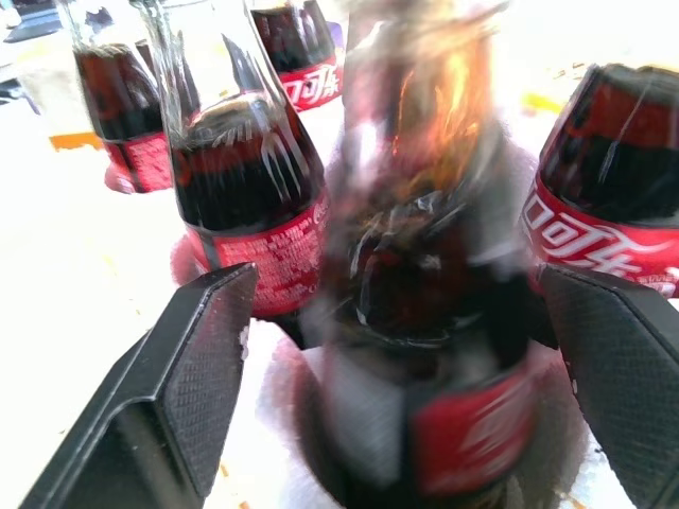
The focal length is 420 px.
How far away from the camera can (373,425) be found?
3.50 inches

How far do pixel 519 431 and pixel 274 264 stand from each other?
0.083 meters

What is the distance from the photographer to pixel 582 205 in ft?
0.366

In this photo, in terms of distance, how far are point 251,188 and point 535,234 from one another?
0.275 ft

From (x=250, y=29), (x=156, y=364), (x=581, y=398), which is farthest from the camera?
(x=250, y=29)

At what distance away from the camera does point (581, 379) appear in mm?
83

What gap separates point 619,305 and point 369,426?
2.08 inches

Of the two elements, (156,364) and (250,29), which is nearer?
(156,364)

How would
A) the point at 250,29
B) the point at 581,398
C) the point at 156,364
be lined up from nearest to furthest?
1. the point at 156,364
2. the point at 581,398
3. the point at 250,29

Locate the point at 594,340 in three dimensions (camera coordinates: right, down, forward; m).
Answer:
(0.048, 0.017, 0.078)

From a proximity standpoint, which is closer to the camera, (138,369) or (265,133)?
(138,369)

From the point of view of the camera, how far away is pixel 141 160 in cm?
18.8

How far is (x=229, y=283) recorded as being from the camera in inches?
3.29

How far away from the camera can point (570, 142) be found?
0.112 m

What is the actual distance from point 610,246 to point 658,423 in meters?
0.060

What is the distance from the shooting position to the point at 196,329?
6.8 cm

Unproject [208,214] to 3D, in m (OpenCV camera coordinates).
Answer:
(-0.040, -0.011, 0.131)

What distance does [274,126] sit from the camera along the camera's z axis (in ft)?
0.408

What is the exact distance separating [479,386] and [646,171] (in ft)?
0.219

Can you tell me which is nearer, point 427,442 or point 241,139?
point 427,442

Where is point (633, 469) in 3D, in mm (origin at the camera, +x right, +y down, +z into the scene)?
(47, 35, 67)

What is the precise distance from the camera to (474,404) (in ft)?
0.281

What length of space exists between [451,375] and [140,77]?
173 millimetres
